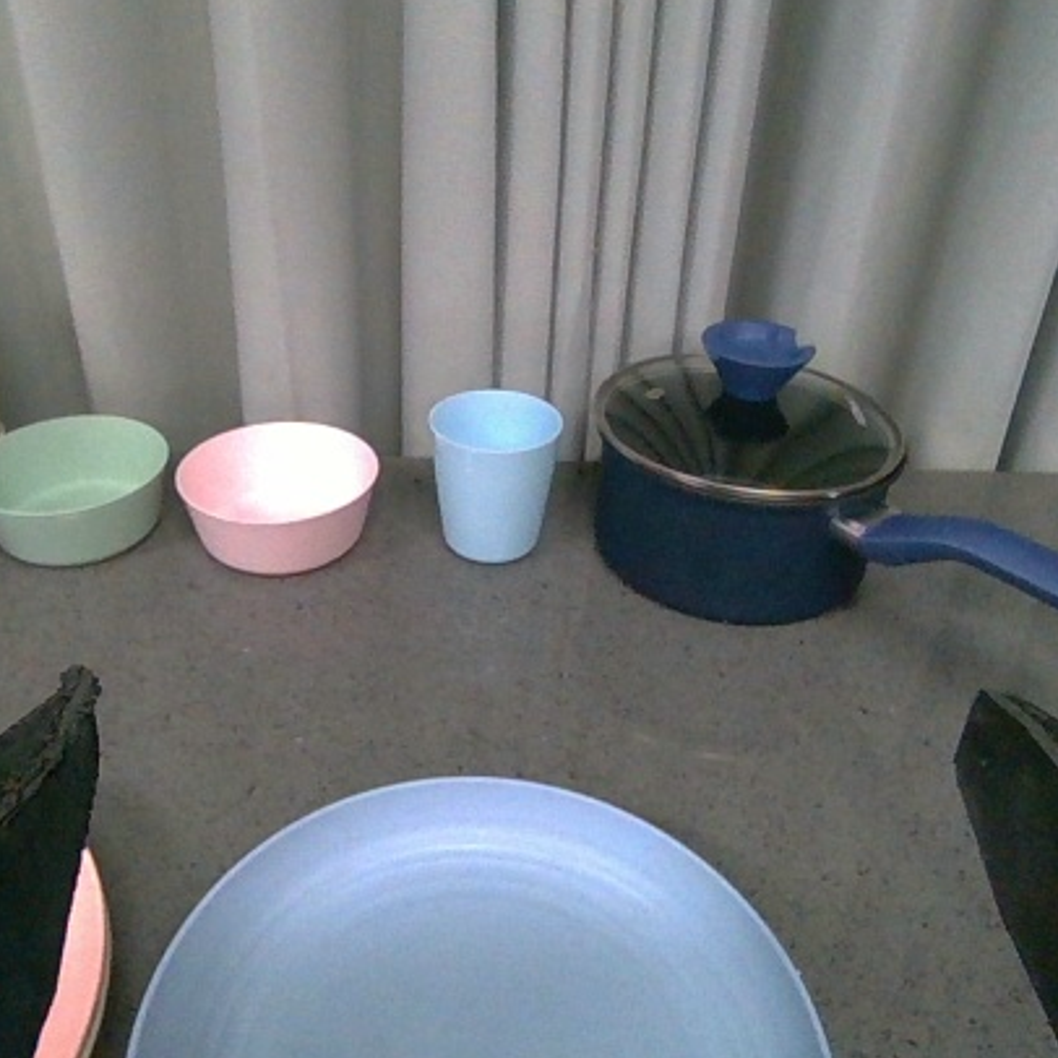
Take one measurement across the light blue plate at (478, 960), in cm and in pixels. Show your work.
Physical size ~ 21.2 cm
Edge pixels: (173, 938), (775, 938)
Apparent size = 775 - 173 = 602 px
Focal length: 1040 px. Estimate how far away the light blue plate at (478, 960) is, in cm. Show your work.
Depth = focal length * physical size / apparent size = 1040 * 21.2 / 602 = 36.6 cm
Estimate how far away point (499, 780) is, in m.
0.426
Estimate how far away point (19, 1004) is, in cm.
8.4
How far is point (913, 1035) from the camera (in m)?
0.359
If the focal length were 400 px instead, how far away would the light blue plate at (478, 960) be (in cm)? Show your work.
Depth = focal length * physical size / apparent size = 400 * 21.2 / 602 = 14.1 cm
